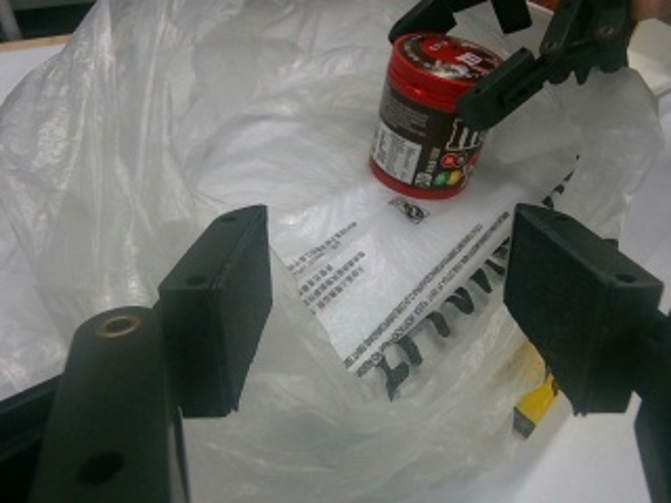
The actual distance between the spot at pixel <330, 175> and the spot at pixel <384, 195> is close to 0.036 metres.
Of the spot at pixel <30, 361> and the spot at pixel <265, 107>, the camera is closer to the spot at pixel <30, 361>.
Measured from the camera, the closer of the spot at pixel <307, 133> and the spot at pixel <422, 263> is the spot at pixel <422, 263>.
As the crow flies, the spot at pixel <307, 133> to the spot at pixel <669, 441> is 0.272 metres.
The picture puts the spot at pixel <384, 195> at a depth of 0.265 metres.
